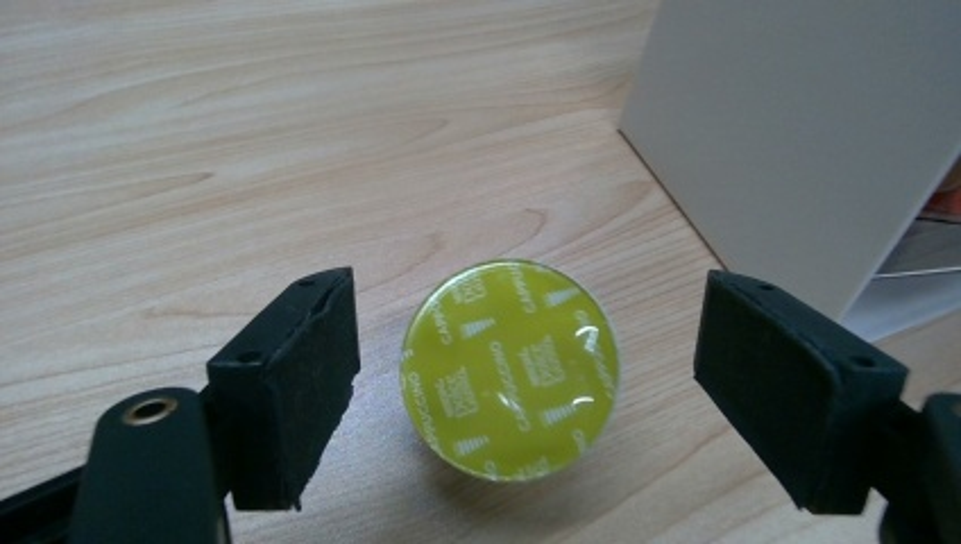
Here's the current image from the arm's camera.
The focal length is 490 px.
Check whether the width of the shiny yellow-green foil lid is under 2.6 cm. Return a boolean.
Answer: False
Compute the depth of the shiny yellow-green foil lid in camera coordinates. I need it in centimetres.
Answer: 11.5
